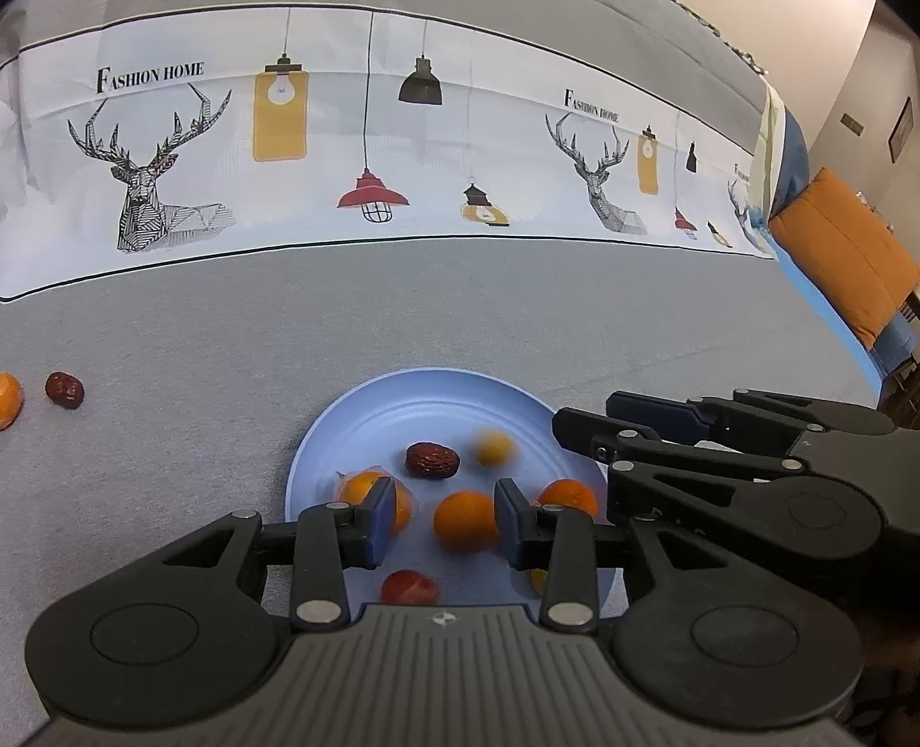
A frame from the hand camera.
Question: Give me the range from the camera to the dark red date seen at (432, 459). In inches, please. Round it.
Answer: Its depth is about 10 inches.

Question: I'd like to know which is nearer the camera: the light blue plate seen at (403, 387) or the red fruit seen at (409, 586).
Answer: That's the red fruit.

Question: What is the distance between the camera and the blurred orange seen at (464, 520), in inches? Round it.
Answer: 9 inches or so.

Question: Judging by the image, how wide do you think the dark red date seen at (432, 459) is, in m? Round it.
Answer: 0.02 metres wide.

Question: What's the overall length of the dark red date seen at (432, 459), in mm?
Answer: 32 millimetres or so.

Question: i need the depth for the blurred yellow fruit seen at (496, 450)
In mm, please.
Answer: Roughly 277 millimetres from the viewpoint.

